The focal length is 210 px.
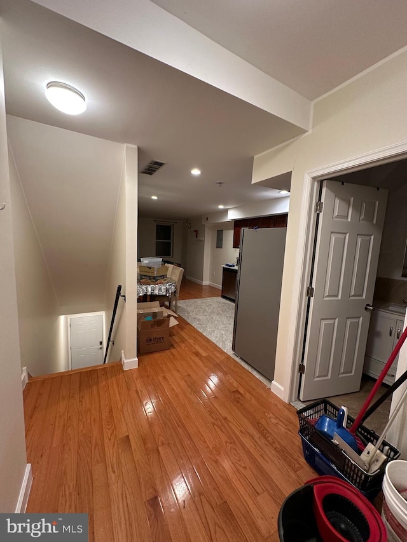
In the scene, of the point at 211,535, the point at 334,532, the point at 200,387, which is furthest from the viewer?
the point at 200,387

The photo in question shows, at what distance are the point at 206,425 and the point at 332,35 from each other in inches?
105

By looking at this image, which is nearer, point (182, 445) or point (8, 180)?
point (8, 180)

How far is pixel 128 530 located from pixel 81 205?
2.81m

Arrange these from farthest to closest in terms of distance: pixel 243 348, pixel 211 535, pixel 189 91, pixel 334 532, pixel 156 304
pixel 156 304 > pixel 243 348 > pixel 189 91 > pixel 211 535 > pixel 334 532

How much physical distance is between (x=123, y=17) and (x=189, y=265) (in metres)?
7.41

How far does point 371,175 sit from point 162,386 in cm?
288

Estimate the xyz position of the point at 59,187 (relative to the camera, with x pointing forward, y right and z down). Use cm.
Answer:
(232, -157, -91)

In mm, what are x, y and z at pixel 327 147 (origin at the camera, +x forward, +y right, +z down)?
(1609, 941, -939)

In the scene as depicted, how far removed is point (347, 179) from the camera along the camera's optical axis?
2.03 meters

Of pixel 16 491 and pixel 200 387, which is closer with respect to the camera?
pixel 16 491

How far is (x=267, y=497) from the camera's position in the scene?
121 centimetres

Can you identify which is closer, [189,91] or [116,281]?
[189,91]

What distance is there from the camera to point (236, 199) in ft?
14.6

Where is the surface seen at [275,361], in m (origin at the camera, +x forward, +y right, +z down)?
(2.16, 0.73, 0.92)

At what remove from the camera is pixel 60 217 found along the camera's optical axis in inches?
103

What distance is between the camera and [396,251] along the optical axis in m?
2.43

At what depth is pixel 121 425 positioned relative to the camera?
1642 mm

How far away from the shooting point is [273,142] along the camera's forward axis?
1.96 m

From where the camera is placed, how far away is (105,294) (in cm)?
421

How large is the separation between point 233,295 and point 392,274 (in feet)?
11.0

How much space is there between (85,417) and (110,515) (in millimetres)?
786

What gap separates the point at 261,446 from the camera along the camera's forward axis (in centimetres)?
152
